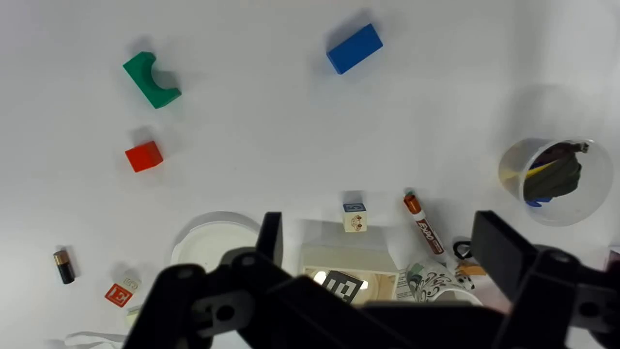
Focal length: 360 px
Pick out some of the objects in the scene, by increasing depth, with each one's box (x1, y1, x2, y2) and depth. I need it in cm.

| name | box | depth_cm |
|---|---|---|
| green arch block | [123, 51, 181, 109] | 42.1 |
| blue rectangular block | [327, 24, 383, 74] | 42.7 |
| dark cloth | [524, 152, 582, 201] | 44.3 |
| red cube | [125, 141, 163, 173] | 45.5 |
| clear plastic container | [498, 137, 613, 226] | 45.9 |
| white patterned mug | [406, 258, 481, 305] | 47.1 |
| wooden box | [301, 245, 399, 305] | 48.4 |
| wooden letter block | [343, 203, 367, 232] | 48.6 |
| orange expo marker | [403, 192, 445, 255] | 49.7 |
| red cube | [105, 284, 132, 307] | 51.0 |
| black battery | [53, 250, 75, 284] | 51.2 |
| white round plate | [171, 212, 258, 272] | 51.7 |

